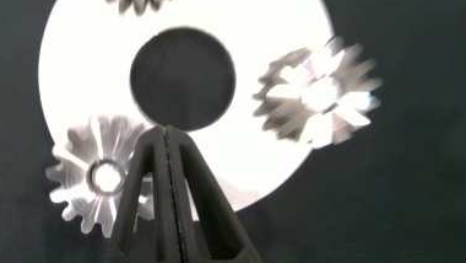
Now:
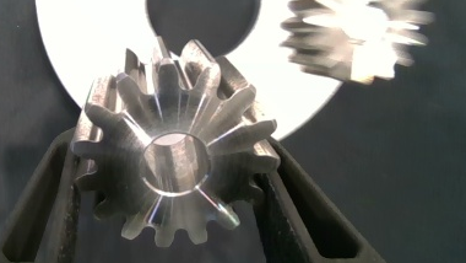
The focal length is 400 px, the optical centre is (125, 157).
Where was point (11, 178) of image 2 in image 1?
[22, 209]
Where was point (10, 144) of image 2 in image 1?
[23, 178]
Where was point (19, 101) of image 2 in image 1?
[33, 140]
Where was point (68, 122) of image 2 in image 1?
hidden
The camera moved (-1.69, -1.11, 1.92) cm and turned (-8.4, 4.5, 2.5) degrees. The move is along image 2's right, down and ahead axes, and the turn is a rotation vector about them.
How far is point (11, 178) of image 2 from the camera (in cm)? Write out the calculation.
Same point in image 1: (22, 209)
Lens distortion: small
Corrected for the turn = (22, 209) rotated by (8.4, -4.5, -2.5) degrees = (-10, 156)
Disparity in y = 156 - 178 = -22 px
Pixels from centre = 156 - 157 = -1 px
Depth = (focal length * move down - pixels from centre * move ahead) / disparity = (400 * (-1.11) - (-1) * 1.92) / (-22) = (-444 - (-1.92)) / (-22) = -442.08 / (-22) = 20.1 cm
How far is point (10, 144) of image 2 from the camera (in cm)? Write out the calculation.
Same point in image 1: (23, 178)
Lens distortion: small
Corrected for the turn = (23, 178) rotated by (8.4, -4.5, -2.5) degrees = (-12, 124)
Disparity in x = -12 - 10 = -22 px
Pixels from centre = -12 - 125 = -137 px
Depth = (focal length * move right - pixels from centre * move ahead) / disparity = (400 * (-1.69) - (-137) * 1.92) / (-22) = (-676 - (-263.04)) / (-22) = -412.96 / (-22) = 18.8 cm
